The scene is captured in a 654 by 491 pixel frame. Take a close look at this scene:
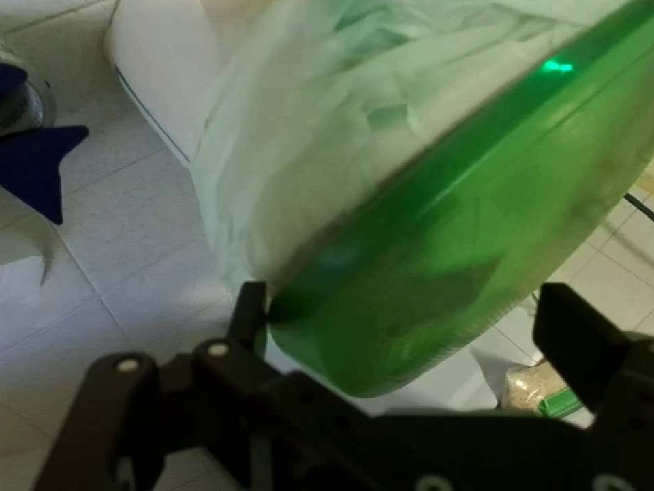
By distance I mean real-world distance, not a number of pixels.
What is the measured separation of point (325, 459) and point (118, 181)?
307 mm

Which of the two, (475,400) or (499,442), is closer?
(499,442)

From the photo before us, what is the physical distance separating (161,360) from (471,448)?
47.6cm

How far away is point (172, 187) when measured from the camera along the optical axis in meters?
0.38

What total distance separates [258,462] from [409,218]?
67 millimetres

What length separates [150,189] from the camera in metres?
0.36

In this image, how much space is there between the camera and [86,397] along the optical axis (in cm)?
9.5

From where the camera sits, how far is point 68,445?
8.3 cm

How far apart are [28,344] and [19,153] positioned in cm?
21.2

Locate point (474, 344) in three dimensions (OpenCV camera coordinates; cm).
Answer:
(12.3, 8.2, 42.4)

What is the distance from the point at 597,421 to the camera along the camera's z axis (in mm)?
87

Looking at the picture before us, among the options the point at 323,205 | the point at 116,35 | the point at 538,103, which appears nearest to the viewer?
the point at 538,103

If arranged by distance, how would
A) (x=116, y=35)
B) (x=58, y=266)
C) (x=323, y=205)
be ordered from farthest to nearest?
(x=58, y=266) → (x=116, y=35) → (x=323, y=205)

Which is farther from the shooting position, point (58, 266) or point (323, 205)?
point (58, 266)

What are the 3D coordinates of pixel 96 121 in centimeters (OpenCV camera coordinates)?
(-14.1, -7.6, 30.1)

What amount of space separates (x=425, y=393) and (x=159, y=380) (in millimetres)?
369

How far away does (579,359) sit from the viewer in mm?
138

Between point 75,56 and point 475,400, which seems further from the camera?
point 475,400

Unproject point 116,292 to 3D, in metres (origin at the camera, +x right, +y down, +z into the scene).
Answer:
(-0.173, 0.038, 0.403)

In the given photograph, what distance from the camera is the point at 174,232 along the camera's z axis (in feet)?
1.33

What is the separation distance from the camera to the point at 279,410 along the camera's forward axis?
87 millimetres

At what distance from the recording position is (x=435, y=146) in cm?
12.9

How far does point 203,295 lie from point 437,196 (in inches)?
15.65
